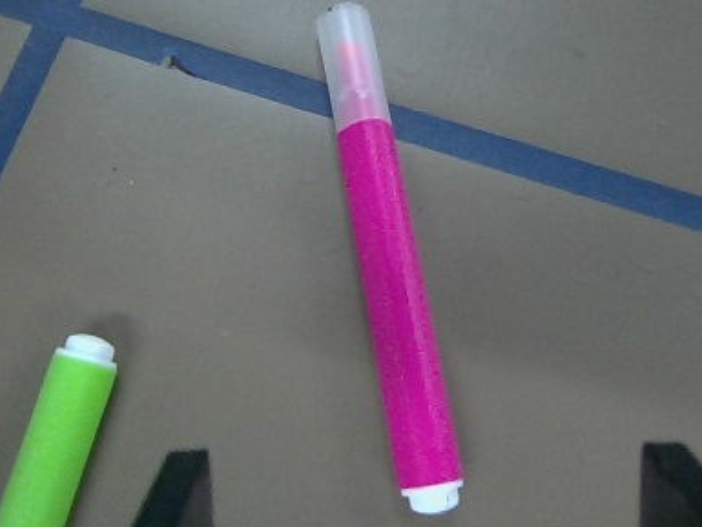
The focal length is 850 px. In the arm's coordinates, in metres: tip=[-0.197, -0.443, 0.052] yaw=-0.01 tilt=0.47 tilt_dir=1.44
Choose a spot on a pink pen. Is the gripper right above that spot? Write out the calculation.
Pink pen: pixel (422, 431)
Where the gripper would land: (400, 482)
Error right in the image ≈ 0.005 m
Error up in the image ≈ 0.011 m
Image right, in the arm's axes = (cos(yaw), sin(yaw)) = (cos(-0.01), sin(-0.01)) = (1.000, -0.010)
Image up, in the arm's axes = (-sin(yaw), cos(yaw)) = (0.010, 1.000)
Move = error right · image right + error up · image up = 0.005 · (1.000, -0.010) + 0.011 · (0.010, 1.000) = (0.005, 0.011) m
Goal = tip + move = (-0.197, -0.443) + (0.005, 0.011) = (-0.192, -0.432) m
Distance to move = √(0.005² + 0.011²) = 0.012 m
Lined up (within 0.02 m)? 0.012 < 0.02, so yes
